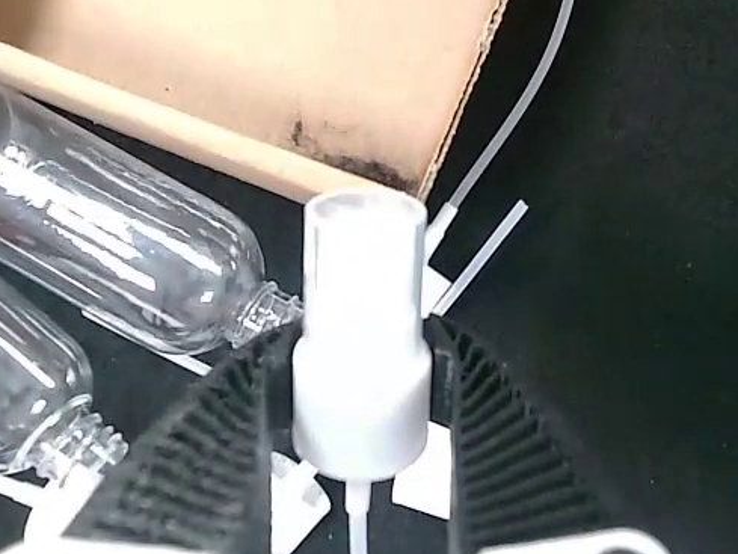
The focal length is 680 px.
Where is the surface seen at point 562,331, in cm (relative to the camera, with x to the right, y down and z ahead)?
(5.6, 1.6, 19.6)

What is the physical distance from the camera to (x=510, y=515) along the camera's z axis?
0.291 ft

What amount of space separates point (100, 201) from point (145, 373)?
56 millimetres

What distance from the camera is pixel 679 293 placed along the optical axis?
19.4 cm

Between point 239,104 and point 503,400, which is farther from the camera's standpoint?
point 239,104

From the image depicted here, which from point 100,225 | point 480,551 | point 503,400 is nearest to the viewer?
point 480,551

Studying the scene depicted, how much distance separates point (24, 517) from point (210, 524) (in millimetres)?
146

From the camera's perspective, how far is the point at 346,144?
0.200 meters

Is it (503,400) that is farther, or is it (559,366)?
(559,366)

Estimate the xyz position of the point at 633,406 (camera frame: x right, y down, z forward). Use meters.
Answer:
(0.075, 0.037, 0.194)

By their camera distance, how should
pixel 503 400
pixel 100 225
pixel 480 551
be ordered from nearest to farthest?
pixel 480 551 < pixel 503 400 < pixel 100 225

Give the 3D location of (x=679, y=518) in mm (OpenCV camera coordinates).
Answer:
(87, 68, 192)

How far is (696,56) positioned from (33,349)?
0.661 feet

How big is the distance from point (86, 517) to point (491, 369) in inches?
2.50

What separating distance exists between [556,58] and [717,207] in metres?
0.064

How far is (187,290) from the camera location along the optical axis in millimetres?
169

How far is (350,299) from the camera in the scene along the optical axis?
113 millimetres

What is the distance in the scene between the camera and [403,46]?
20.1 cm

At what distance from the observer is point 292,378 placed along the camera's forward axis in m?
0.122

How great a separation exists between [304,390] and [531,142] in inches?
4.56

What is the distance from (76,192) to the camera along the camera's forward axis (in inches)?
6.84

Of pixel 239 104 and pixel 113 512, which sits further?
pixel 239 104

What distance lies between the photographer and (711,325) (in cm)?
19.3
